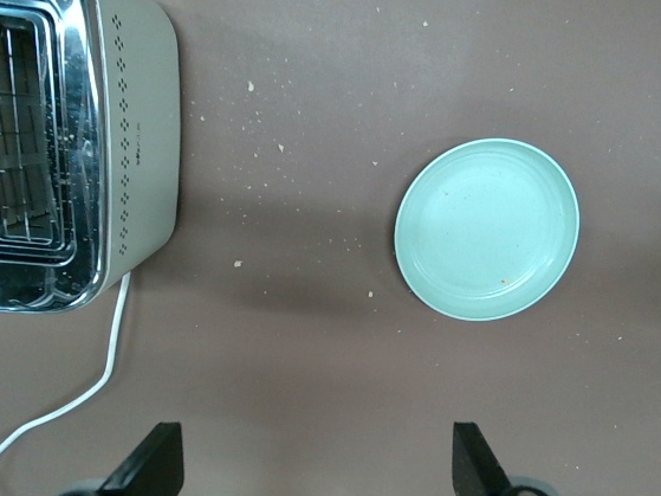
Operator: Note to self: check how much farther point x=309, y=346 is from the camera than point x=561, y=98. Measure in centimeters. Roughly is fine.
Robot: 7 centimeters
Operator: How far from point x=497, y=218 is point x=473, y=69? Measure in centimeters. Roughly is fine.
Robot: 16 centimeters
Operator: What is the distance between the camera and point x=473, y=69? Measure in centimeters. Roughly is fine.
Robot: 46 centimeters
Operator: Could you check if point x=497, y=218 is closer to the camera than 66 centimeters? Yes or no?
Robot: yes
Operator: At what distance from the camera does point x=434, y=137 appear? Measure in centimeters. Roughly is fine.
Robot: 47 centimeters
